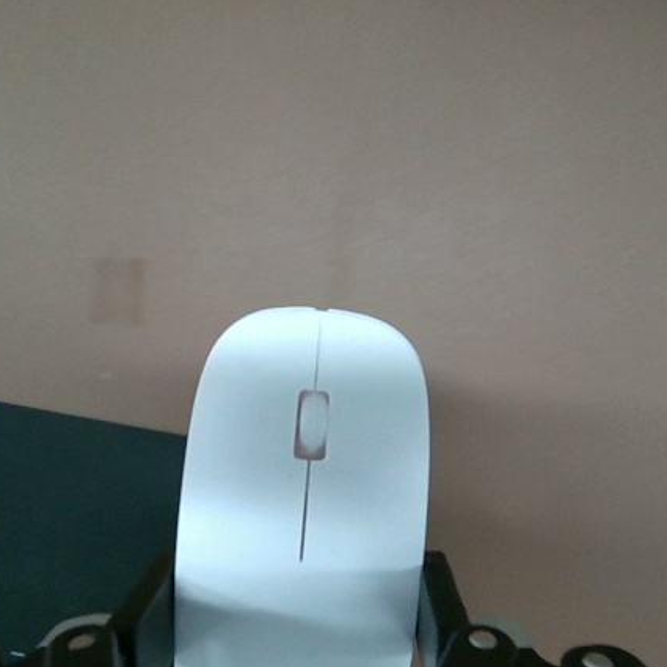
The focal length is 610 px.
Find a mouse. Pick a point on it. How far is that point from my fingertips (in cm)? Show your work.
Where the fingertips would meet: pixel (297, 582), depth ≈ 16.4 cm
Mouse: pixel (305, 506), depth ≈ 14.1 cm
Ahead = object depth - fingertip depth = 14.1 - 16.4 = -2.3 cm
Right of the fingertips ≈ 0.3 cm
Down from the fingertips ≈ -2.7 cm
Total distance = √(ahead² + right² + down²) = √((-2.3)² + 0.3² + (-2.7)²) = 3.6 cm
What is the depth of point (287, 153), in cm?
26.2
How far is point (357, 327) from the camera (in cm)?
14.9
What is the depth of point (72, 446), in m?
0.272
